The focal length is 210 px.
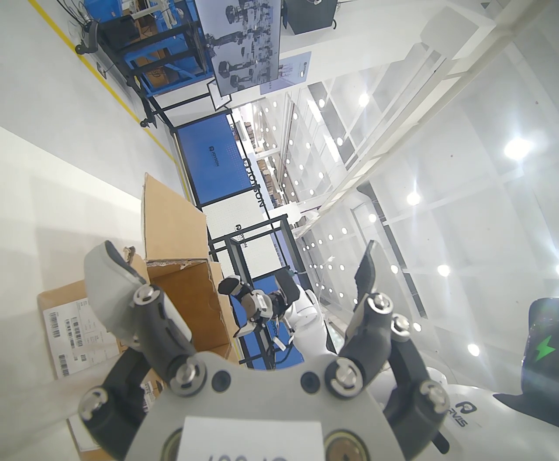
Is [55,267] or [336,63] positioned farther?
[336,63]

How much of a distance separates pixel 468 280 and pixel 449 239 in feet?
2.898

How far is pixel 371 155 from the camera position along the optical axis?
173.65 inches

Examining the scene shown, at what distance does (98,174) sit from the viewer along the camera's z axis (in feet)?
4.730

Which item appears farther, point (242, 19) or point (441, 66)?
point (441, 66)

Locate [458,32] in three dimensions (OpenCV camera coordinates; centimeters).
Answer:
(300.6, -316.6, 283.4)

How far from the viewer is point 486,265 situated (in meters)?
3.620

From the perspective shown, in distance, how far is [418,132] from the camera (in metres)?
4.132

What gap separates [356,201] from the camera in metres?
5.599

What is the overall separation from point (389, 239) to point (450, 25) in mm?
4134

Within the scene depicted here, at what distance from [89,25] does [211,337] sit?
281.9 cm

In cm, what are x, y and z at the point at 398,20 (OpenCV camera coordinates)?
(213.3, -345.6, 305.1)

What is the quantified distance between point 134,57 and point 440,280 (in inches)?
248.57

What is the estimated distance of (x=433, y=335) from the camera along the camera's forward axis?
4534 mm

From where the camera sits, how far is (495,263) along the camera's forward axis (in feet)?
11.520

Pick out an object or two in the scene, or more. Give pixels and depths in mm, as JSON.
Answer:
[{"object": "box", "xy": [183, 283], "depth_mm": 555}]

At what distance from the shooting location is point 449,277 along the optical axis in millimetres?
4155

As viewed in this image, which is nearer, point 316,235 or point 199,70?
point 199,70
